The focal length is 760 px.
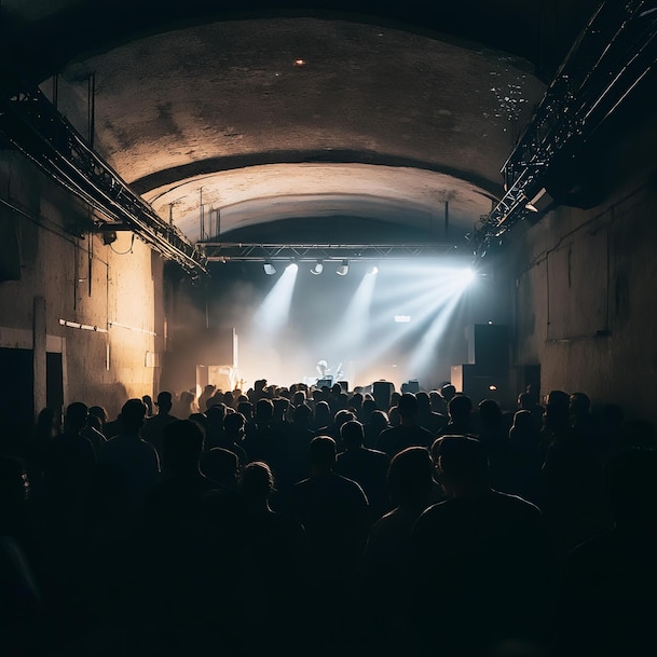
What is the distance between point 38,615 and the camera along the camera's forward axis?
334 centimetres

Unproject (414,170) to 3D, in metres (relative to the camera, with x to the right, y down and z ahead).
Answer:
(1.89, -3.46, 16.62)

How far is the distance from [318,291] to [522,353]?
1330cm

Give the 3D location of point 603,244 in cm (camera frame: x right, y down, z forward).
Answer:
(407, -124, 1120)

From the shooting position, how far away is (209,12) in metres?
9.59

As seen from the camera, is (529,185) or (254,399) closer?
(529,185)

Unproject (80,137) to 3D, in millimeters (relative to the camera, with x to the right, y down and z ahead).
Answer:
(-3185, -2451, 9704)

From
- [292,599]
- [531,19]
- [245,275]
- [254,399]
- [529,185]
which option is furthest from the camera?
[245,275]

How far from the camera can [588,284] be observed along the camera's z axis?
12042 mm

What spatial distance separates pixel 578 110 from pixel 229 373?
1521 centimetres

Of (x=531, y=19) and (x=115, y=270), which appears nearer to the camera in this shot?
(x=531, y=19)

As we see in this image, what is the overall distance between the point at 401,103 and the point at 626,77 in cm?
574

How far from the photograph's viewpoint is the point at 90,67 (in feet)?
33.7

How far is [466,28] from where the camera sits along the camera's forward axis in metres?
9.72

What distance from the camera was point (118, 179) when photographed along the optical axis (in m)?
11.8

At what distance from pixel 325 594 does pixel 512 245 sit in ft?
51.4

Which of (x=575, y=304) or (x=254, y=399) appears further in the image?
(x=254, y=399)

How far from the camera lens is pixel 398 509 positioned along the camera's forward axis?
3.96 meters

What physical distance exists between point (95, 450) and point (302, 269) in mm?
21431

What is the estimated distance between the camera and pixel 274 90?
12.1 metres

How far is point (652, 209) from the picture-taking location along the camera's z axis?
9193mm

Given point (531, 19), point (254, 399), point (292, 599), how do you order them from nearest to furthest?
point (292, 599) → point (531, 19) → point (254, 399)

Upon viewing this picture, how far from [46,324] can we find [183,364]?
1034cm
